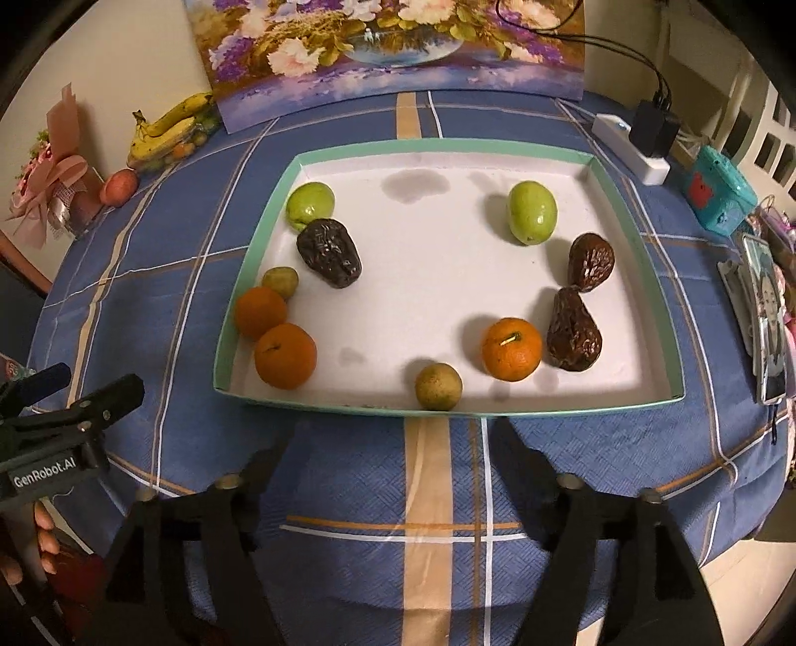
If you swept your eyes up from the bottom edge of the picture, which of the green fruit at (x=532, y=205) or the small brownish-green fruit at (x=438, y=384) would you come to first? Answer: The small brownish-green fruit
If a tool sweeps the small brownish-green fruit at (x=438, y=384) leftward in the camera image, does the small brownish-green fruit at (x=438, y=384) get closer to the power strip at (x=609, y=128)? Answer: No
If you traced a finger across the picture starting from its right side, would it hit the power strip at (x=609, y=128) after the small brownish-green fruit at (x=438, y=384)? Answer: No
